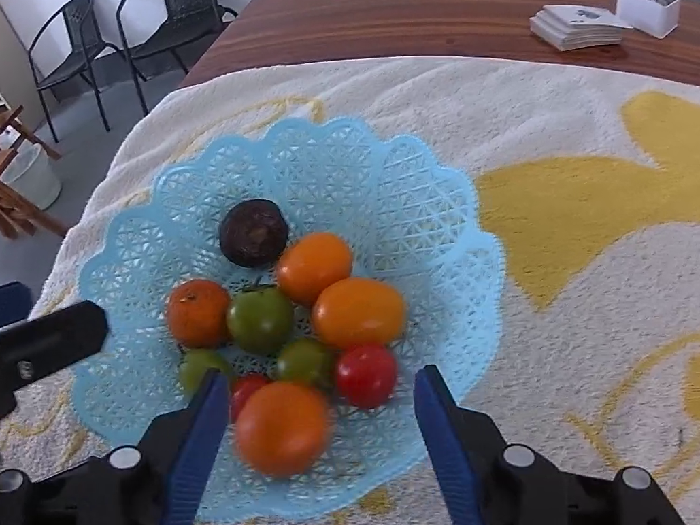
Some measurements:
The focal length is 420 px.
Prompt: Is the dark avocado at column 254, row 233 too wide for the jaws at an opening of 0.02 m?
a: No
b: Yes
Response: b

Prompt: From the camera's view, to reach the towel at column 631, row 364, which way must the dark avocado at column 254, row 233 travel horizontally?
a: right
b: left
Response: a

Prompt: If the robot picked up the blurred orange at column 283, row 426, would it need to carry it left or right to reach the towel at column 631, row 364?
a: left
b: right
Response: b

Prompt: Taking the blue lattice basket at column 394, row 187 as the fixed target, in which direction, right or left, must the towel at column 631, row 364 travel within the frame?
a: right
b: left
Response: b

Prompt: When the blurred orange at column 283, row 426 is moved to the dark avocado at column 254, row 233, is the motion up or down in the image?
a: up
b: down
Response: a

